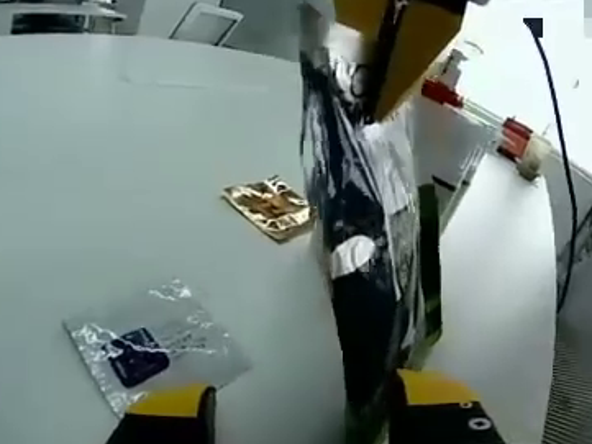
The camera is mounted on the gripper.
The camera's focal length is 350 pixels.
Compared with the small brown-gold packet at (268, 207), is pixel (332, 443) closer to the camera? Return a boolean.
True
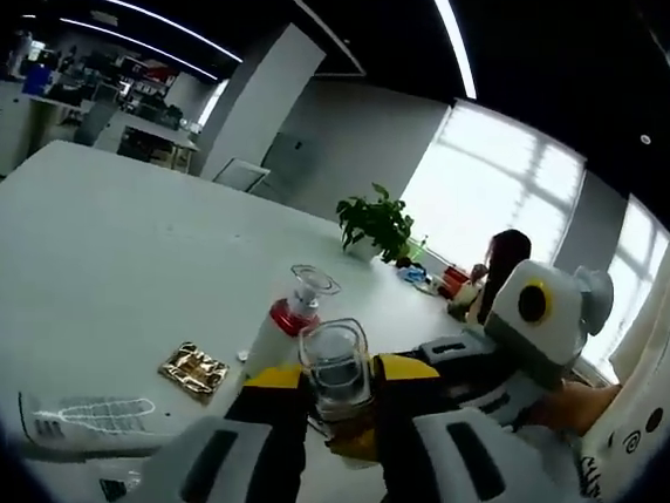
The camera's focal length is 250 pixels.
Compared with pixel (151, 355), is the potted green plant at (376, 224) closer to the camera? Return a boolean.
False
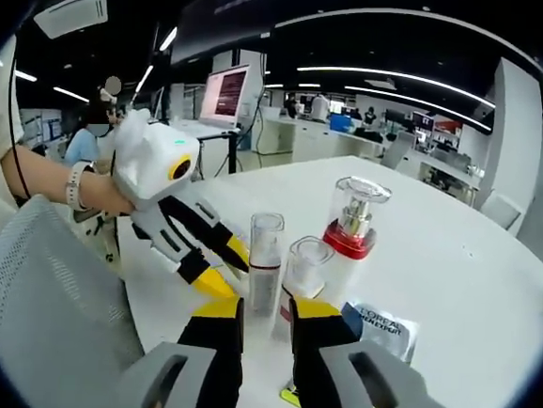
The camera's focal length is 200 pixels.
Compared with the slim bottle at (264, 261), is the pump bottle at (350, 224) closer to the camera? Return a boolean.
True
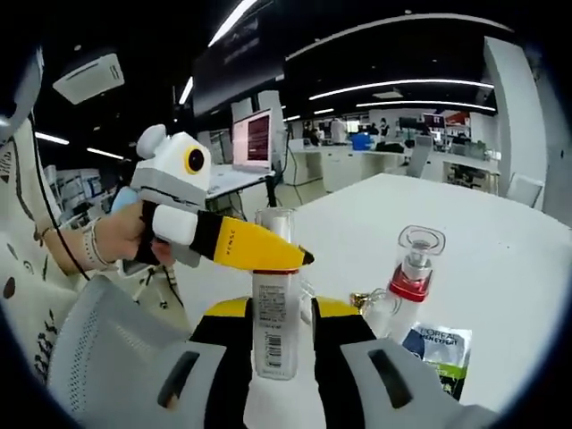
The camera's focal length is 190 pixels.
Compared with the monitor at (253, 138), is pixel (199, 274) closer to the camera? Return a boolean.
True
